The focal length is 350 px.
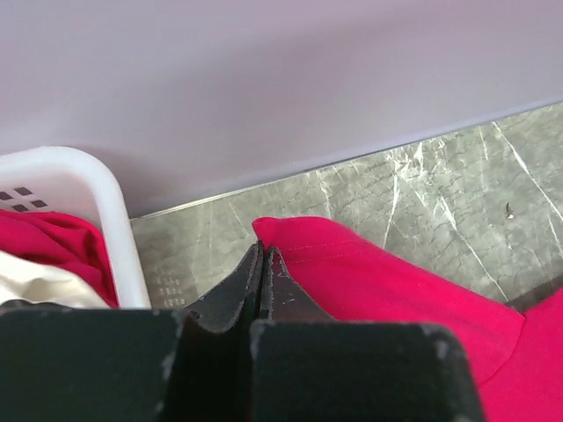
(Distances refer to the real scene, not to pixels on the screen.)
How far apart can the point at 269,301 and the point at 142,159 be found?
6.54 inches

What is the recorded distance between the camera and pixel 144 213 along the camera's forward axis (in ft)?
0.939

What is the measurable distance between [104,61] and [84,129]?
0.050 m

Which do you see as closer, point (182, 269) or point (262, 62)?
point (262, 62)

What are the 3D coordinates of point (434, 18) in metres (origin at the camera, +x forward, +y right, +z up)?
(0.177, 0.080, 0.102)

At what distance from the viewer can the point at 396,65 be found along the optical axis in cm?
20.6

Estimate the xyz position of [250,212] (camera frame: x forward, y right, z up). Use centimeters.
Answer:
(29.4, -2.5, 0.1)

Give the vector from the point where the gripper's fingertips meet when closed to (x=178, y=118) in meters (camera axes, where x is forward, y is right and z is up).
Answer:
(0.038, -0.050, 0.070)

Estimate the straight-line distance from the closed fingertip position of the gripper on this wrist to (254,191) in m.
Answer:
0.156

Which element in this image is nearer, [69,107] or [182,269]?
[69,107]

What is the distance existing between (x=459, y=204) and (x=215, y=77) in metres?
0.254

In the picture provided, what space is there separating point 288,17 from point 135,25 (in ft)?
0.203

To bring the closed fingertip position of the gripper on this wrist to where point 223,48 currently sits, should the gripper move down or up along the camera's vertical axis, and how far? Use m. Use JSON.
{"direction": "up", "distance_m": 0.090}

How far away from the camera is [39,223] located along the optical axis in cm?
19.2

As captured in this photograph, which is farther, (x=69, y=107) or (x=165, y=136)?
(x=165, y=136)

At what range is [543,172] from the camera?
1.097ft

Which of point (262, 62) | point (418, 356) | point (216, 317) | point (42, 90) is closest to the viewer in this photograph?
point (418, 356)

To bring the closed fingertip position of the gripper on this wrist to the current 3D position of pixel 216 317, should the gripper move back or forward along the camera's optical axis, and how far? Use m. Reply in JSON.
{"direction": "back", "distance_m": 0.076}

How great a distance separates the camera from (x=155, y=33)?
0.436 ft

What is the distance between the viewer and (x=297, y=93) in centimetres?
20.1

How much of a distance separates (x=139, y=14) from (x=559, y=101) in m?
0.426

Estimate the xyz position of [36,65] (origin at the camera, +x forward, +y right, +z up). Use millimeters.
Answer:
(129, -92, 56)

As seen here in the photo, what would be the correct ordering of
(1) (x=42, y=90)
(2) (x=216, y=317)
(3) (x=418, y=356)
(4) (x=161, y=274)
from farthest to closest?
1. (4) (x=161, y=274)
2. (1) (x=42, y=90)
3. (2) (x=216, y=317)
4. (3) (x=418, y=356)

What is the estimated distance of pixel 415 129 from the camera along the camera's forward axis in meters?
0.317

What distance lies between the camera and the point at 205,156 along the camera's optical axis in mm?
240

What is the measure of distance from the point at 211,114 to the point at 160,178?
0.080m

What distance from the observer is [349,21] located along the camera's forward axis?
15.9cm
